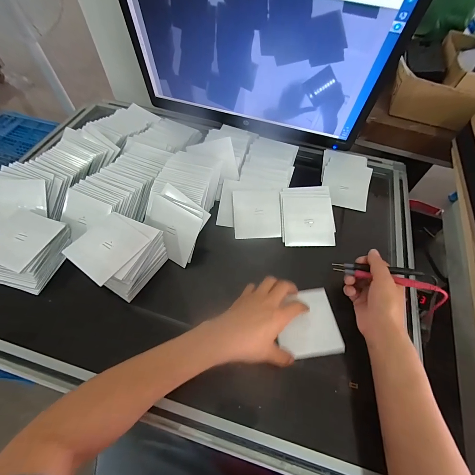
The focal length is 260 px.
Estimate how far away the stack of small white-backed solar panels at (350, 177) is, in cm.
53.8
